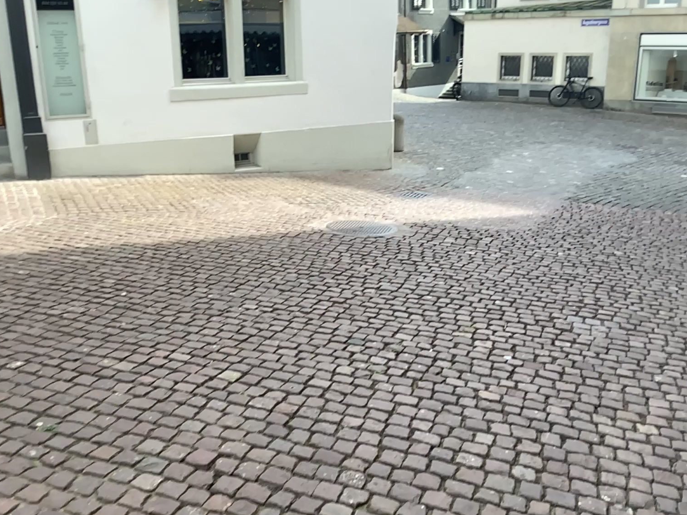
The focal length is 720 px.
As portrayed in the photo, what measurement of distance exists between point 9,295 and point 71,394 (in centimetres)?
174

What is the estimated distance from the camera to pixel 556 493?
2.72 metres

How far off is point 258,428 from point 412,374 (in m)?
0.99

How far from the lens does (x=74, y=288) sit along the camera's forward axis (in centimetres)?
490

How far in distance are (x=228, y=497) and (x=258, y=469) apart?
0.21 m

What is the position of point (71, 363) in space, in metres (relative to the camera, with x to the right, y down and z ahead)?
(-1.37, 0.54, 3.62)

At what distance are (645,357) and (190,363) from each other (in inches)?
101

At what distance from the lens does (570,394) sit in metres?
3.61

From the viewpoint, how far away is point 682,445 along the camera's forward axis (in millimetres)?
3155

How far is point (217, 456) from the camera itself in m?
2.82

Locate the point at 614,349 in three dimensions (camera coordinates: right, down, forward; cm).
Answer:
(158, 54, 428)

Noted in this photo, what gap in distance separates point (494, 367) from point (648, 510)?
51.8 inches

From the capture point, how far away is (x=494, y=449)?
119 inches

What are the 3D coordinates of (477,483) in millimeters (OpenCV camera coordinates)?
(507, 853, 2750)

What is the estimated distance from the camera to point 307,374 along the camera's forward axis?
3670 millimetres

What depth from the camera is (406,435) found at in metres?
3.09

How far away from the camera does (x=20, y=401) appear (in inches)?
125
